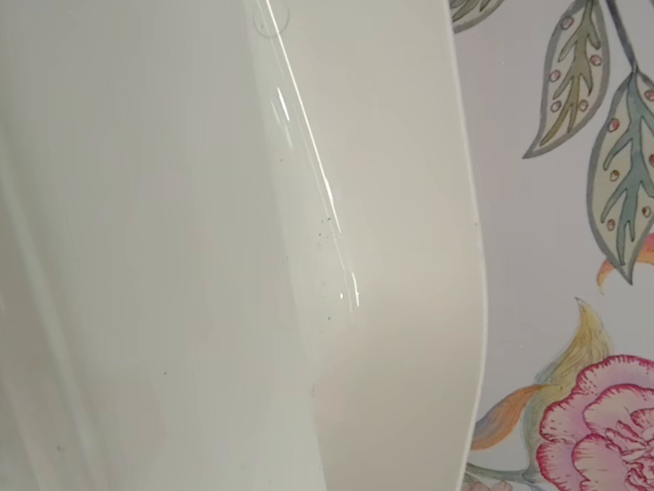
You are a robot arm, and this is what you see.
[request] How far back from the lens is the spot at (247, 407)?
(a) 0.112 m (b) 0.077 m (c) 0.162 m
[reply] (c) 0.162 m
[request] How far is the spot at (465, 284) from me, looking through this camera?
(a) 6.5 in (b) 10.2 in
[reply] (b) 10.2 in
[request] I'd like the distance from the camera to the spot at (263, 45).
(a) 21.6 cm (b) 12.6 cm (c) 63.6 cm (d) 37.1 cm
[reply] (a) 21.6 cm
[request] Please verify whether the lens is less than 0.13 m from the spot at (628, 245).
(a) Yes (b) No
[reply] (b) No
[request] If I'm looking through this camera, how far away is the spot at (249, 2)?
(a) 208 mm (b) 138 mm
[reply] (a) 208 mm
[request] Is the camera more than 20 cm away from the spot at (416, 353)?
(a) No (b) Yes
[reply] (b) Yes
